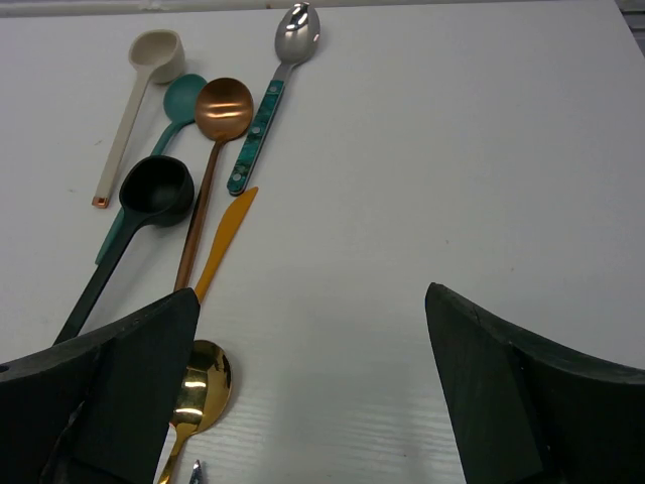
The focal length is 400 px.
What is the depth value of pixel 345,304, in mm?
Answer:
Along the camera's viewing axis, pixel 345,304 is 238 mm out.
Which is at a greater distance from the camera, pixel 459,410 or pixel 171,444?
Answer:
Measured from the camera, the farther of pixel 459,410 and pixel 171,444 is pixel 171,444.
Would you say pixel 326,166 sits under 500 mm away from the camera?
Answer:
Yep.
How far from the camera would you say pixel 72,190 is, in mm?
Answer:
In camera coordinates, pixel 72,190 has a depth of 298 mm.
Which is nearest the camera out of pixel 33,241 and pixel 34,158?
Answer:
Between pixel 33,241 and pixel 34,158, the one closer to the camera is pixel 33,241.
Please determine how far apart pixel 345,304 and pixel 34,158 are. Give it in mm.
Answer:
The real-world distance between pixel 345,304 and pixel 34,158 is approximately 279 mm.
